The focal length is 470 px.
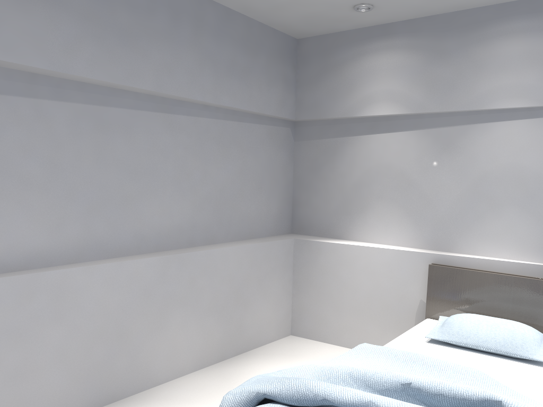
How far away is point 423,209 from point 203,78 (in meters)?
2.02

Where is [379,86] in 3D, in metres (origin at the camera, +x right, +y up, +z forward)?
(0.91, 0.98, 3.94)

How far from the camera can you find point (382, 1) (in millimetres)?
3405

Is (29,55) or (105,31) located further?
(105,31)

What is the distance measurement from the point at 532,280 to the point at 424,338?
84cm

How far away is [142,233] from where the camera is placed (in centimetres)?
325

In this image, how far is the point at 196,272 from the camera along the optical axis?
3444 millimetres

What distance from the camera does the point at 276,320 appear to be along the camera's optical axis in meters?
4.17

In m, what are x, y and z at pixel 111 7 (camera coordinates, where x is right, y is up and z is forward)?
(-0.95, 1.17, 2.80)

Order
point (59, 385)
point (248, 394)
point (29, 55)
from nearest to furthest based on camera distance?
point (248, 394)
point (29, 55)
point (59, 385)

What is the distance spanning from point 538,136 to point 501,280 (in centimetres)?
104

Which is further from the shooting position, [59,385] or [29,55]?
[59,385]

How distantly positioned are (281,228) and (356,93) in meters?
1.43

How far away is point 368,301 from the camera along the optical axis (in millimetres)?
3939

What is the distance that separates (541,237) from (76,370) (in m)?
3.20

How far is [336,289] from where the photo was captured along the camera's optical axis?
409 centimetres

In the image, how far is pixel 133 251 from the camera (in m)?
3.20

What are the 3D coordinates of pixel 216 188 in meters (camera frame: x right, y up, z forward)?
(-0.45, 0.12, 3.78)

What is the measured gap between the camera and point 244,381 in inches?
132

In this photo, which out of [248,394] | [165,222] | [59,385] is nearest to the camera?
[248,394]

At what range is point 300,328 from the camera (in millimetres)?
4292

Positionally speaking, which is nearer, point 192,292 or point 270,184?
point 192,292

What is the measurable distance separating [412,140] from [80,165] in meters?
2.55
